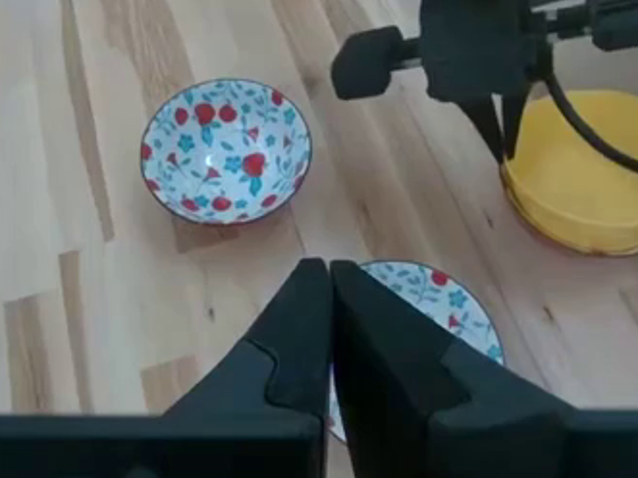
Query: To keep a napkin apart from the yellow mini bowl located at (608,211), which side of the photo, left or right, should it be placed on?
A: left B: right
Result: A
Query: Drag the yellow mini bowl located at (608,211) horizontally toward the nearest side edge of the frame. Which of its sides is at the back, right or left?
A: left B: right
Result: A
